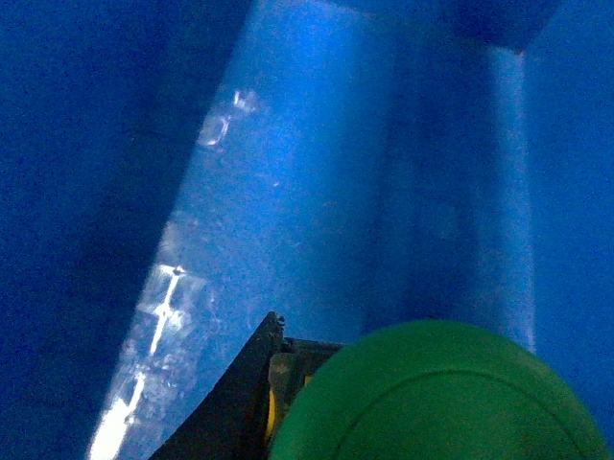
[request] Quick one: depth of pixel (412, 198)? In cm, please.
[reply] It's about 30.1 centimeters away.
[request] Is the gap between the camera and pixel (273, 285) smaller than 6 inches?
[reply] no
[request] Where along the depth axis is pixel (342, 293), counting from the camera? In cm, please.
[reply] I'd say 26.4 centimeters.
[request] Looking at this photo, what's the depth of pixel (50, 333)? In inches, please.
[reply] About 8.8 inches from the camera.
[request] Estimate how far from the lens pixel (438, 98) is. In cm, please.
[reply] Maybe 34.3 centimeters.
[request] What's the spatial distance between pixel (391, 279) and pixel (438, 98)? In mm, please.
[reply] Roughly 179 millimeters.
